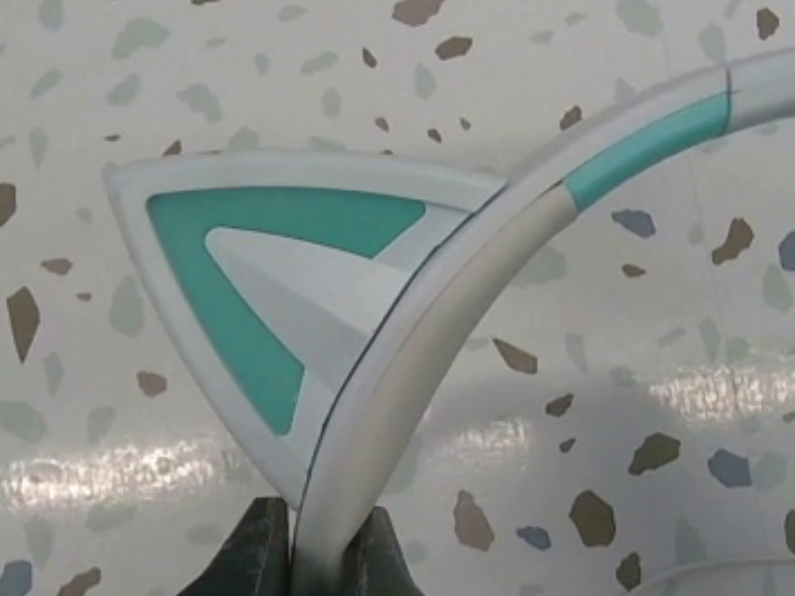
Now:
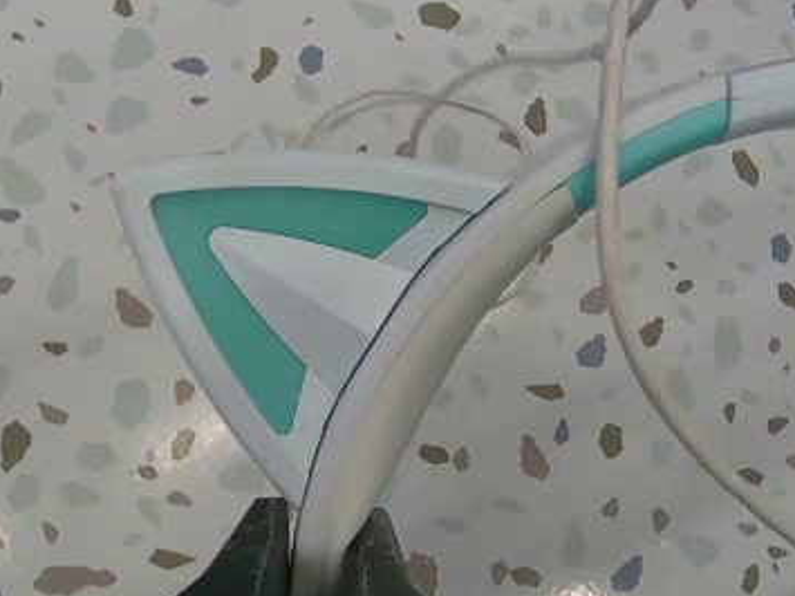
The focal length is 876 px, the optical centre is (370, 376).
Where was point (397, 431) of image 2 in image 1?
moved
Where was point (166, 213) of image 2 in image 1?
moved
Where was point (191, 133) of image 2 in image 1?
[609, 311]
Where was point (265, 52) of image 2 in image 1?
[735, 226]
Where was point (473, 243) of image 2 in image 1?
moved
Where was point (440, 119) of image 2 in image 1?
out of view
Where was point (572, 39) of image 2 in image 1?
out of view
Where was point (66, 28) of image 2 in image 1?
[494, 137]
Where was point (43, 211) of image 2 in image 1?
hidden
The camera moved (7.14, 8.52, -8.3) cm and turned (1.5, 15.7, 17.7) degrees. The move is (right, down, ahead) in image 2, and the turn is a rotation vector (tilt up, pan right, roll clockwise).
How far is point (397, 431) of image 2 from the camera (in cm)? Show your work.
Same point in image 1: it moved, so can't triangulate
Depth ≈ 12.1 cm
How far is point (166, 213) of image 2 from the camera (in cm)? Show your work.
Same point in image 1: it moved, so can't triangulate
Depth ≈ 11.6 cm
